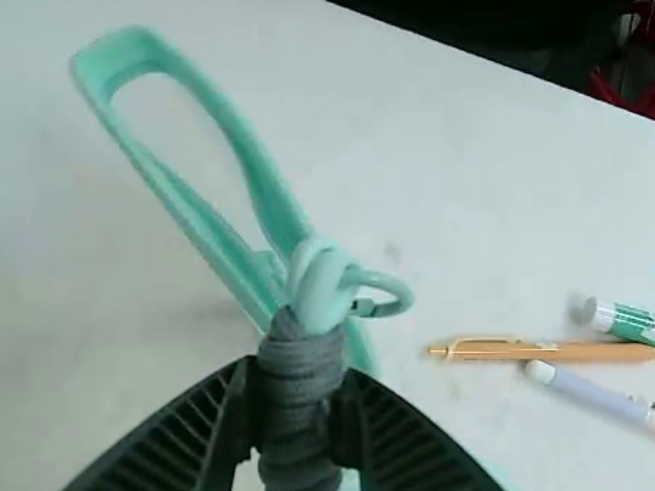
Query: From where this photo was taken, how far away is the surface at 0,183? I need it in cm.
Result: 40.0 centimeters
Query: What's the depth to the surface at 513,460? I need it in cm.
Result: 35.8 centimeters
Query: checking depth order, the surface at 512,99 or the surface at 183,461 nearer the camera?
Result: the surface at 183,461
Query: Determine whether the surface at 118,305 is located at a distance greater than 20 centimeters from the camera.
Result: yep
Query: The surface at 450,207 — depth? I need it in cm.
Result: 43.0 centimeters
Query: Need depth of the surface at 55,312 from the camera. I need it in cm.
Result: 36.6 centimeters
